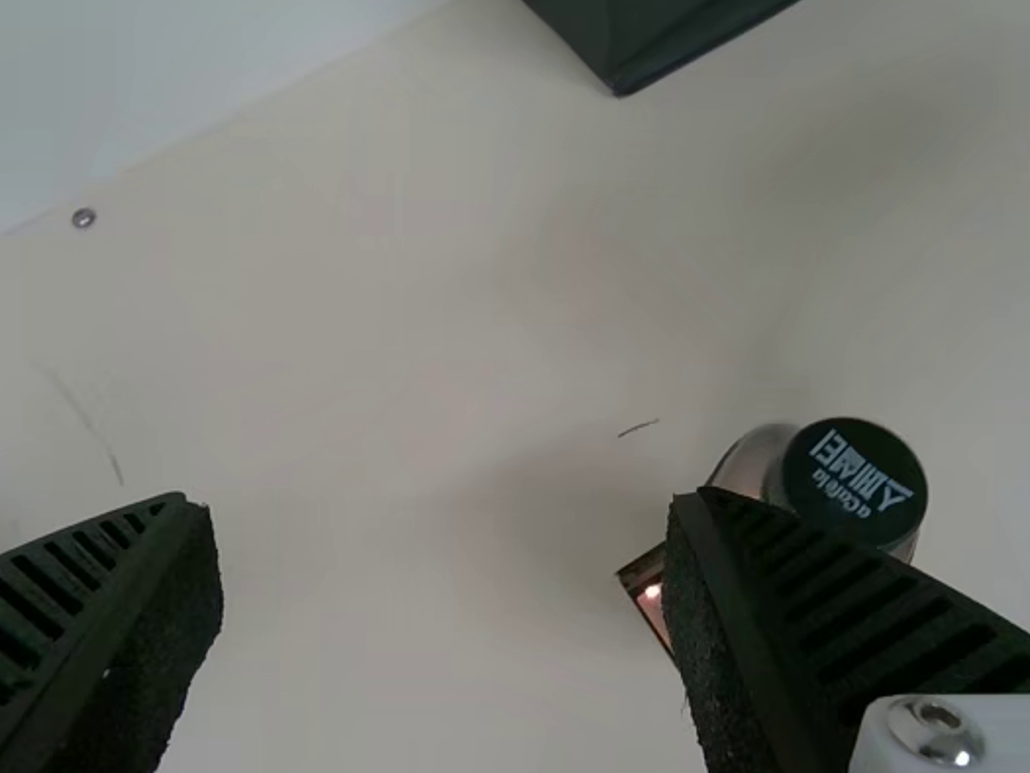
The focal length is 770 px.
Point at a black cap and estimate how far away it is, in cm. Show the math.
Position in the image: (852, 475)
Edge pixels: (786, 451), (924, 505)
Size in pixels = √((924 − 786)² + (505 − 451)²) = 148 px
Physical size ≈ 3.8 cm
Distance = focal length × physical size ÷ size in pixels = 770 × 3.8 ÷ 148 = 19.8 cm
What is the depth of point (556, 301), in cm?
42.1
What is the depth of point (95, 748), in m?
0.079
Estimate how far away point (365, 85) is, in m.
0.491
